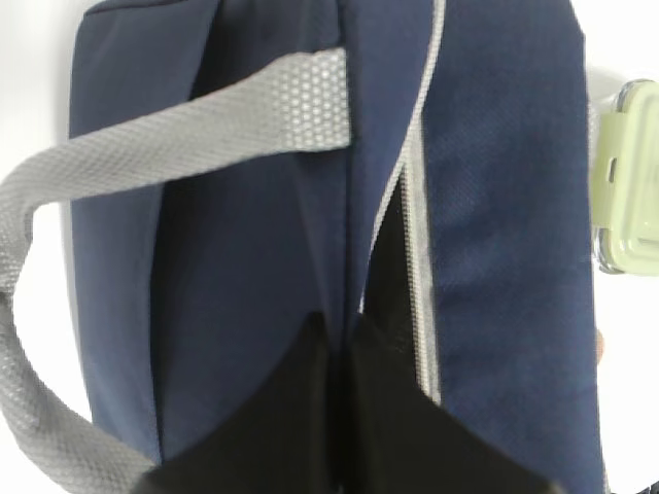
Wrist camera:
Operator: which of the point at (644, 26) and the point at (345, 112) does the camera see from farther away
Robot: Farther: the point at (644, 26)
Operator: What's the distance from my viewpoint to the point at (75, 338)?
Robot: The point at (75, 338) sits about 27.4 cm away.
Operator: What is the distance between the camera and the point at (636, 177)?
Robot: I'd say 36.7 cm.
Operator: Can you estimate how far the point at (636, 177) is from the point at (644, 26)?
Robot: Looks like 16.6 cm.
